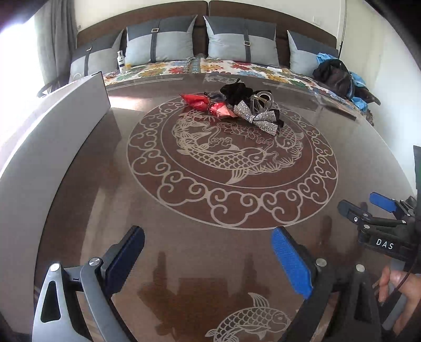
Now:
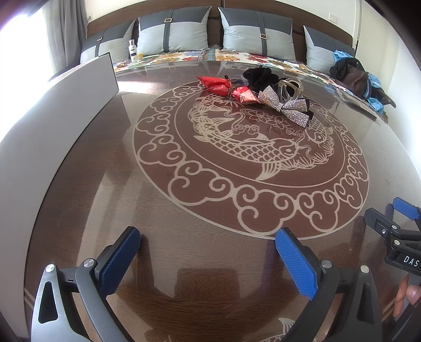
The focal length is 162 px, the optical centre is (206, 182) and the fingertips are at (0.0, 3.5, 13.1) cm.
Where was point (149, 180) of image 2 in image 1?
[142, 187]
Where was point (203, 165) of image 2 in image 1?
[184, 174]
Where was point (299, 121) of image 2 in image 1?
[269, 130]
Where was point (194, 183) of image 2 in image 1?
[177, 188]
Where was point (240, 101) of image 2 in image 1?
[216, 116]
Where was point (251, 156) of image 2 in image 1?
[223, 165]
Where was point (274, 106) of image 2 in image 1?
[246, 118]
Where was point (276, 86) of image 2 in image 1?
[249, 100]
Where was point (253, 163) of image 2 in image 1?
[224, 170]
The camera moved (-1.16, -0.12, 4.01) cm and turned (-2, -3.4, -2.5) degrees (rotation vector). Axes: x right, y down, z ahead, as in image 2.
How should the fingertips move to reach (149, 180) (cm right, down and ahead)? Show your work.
In image 1: (142, 187)
Lens distortion: small
Without the rotation = (142, 187) rotated by (2, 3.4, 2.5) degrees = (153, 179)
Parallax in x = 153 - 149 = 4 px, too small to triangulate
Depth: about 14.4 cm
Right of the camera: about -5.3 cm
Down from the camera: about -0.2 cm
Offset = (right, down, depth) - fingertips = (-5.3, -0.2, 14.4) - (0.0, 3.5, 13.1) = (-5.3, -3.7, 1.3) cm
Would closing now pinch that exact spot? no
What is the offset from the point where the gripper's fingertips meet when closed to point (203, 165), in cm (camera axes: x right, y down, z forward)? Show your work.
In image 1: (184, 174)
Lens distortion: small
Without the rotation = (184, 174) rotated by (2, 3.4, 2.5) degrees = (194, 168)
Parallax in x = 194 - 203 = -9 px, too small to triangulate
Depth: about 15.3 cm
Right of the camera = (x - centre x) * depth / focal length = (203 - 206) * 15.3 / 162 = -0.3 cm
Down from the camera = (y - centre y) * depth / focal length = (165 - 182) * 15.3 / 162 = -1.6 cm
Offset = (right, down, depth) - fingertips = (-0.3, -1.6, 15.3) - (0.0, 3.5, 13.1) = (-0.3, -5.1, 2.2) cm
Would closing now pinch that exact spot? no
